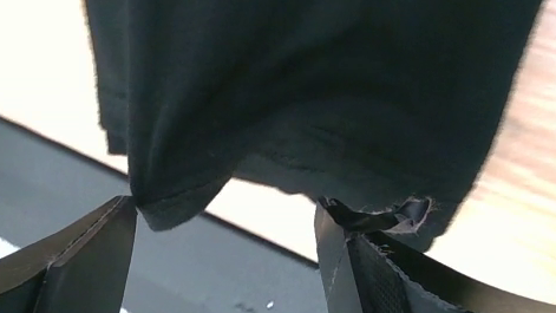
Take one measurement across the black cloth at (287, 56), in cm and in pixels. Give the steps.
Physical size ≈ 16.0 cm
Endpoints: (96, 56), (519, 56)
Apparent size = 519 − 96 = 423 px
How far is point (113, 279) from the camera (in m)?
0.125
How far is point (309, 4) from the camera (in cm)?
14.9
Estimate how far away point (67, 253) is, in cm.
9.7
